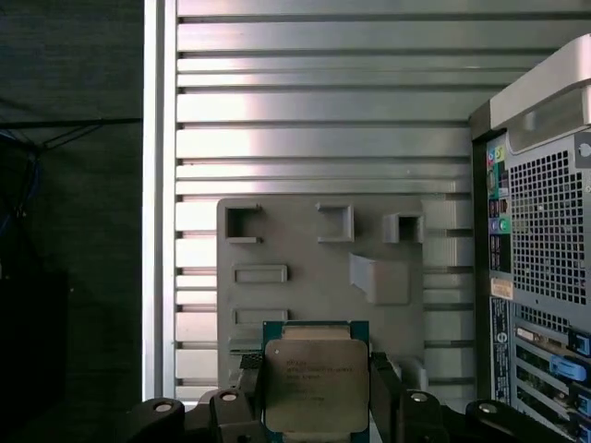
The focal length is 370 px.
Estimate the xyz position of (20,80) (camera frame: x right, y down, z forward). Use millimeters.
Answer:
(-964, -511, 1280)

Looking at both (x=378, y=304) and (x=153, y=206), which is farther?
(x=153, y=206)

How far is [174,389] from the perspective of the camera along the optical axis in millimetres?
393

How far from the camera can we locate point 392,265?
0.250 m

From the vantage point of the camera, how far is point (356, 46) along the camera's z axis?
0.401 metres

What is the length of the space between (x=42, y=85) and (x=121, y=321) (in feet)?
2.872

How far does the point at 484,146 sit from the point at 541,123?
86mm

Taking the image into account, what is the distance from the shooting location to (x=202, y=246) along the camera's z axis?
0.398 m

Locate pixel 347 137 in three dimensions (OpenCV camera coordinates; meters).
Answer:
(0.059, -0.096, 0.398)

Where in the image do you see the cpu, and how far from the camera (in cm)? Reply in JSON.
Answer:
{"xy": [314, 373], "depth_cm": 15.0}

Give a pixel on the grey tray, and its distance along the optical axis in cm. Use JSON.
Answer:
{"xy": [305, 242], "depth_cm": 38.9}

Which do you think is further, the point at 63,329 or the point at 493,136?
the point at 63,329

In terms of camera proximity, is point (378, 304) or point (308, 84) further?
point (308, 84)

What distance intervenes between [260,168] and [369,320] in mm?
200

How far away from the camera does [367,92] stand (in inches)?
15.72

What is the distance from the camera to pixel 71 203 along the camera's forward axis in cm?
124.8

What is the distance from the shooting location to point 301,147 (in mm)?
399

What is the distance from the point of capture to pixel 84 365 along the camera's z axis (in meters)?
1.218

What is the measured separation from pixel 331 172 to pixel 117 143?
1.098m
